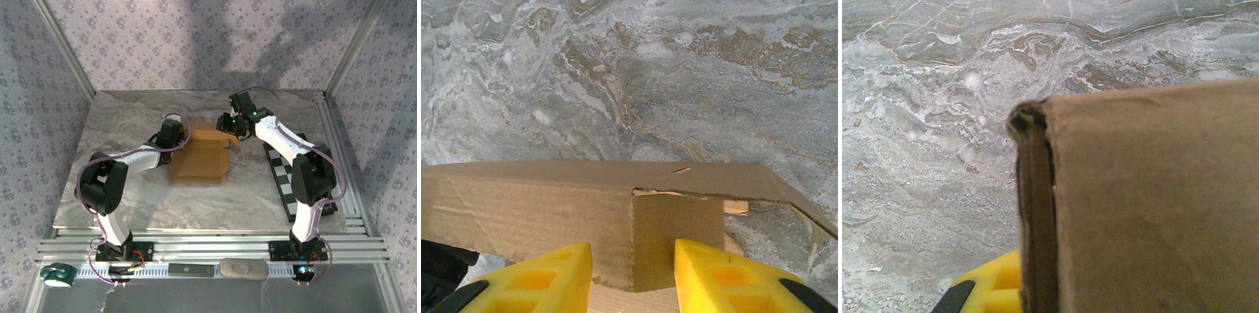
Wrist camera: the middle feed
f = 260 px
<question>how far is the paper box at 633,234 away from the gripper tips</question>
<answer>0.7 cm.</answer>
